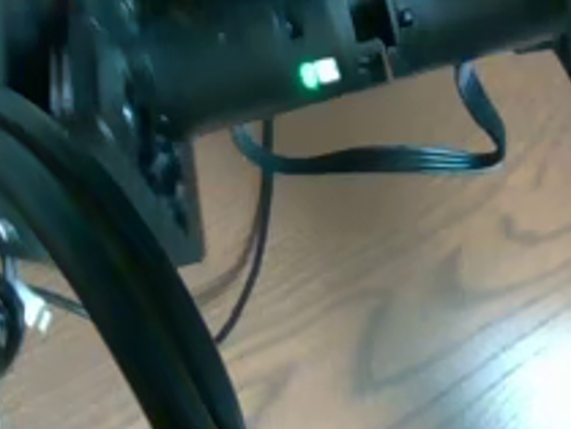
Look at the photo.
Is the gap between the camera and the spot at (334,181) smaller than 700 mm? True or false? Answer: true
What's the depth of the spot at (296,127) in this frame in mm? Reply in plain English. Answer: Estimated at 510 mm.
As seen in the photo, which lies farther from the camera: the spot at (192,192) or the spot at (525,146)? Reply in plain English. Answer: I think the spot at (525,146).
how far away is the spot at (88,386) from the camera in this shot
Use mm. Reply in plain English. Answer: It's roughly 406 mm from the lens.
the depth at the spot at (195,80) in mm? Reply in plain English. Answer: Roughly 194 mm.
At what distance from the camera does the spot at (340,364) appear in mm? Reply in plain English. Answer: The spot at (340,364) sits about 504 mm away.
